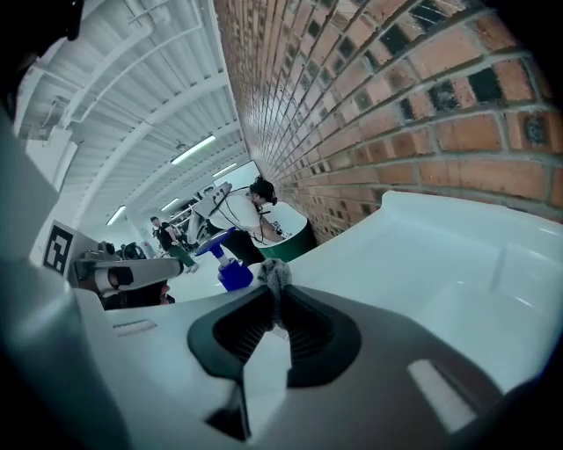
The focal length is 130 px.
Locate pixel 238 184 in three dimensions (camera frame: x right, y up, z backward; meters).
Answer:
(-1.050, 0.973, -3.239)

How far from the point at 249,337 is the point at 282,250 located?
1.010 metres

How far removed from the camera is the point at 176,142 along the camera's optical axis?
2268 mm

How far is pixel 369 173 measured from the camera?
12.64 inches

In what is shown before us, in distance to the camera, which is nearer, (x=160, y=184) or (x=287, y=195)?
(x=287, y=195)

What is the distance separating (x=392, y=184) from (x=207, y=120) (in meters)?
3.351

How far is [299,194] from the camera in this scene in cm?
109.4

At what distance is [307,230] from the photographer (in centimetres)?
116.4

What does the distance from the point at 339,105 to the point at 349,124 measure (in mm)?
61

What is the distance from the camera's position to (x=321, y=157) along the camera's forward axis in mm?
509

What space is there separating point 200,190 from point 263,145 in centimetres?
341.0

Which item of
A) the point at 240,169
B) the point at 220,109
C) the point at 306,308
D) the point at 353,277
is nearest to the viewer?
the point at 306,308

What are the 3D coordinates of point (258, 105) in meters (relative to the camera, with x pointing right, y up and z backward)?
(-0.167, 0.894, -0.821)

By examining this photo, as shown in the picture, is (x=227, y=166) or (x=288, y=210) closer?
(x=288, y=210)

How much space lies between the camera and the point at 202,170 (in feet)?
11.860

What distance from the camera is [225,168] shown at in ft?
12.329

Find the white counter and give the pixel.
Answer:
[422, 255]

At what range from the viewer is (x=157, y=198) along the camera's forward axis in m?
3.516
